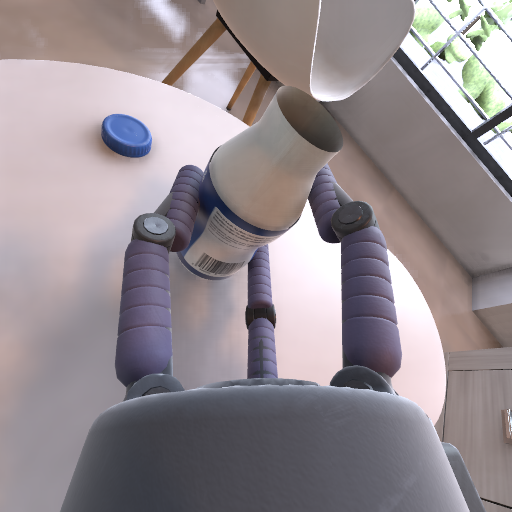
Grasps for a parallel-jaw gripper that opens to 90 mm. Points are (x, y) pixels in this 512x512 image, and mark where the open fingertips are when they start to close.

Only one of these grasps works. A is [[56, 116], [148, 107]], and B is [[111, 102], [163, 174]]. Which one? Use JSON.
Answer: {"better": "B", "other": "misses"}

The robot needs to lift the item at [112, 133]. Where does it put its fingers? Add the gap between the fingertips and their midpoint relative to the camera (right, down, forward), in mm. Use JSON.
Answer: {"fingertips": [[82, 126], [165, 149]], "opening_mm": 55, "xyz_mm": [-97, -88, 179]}

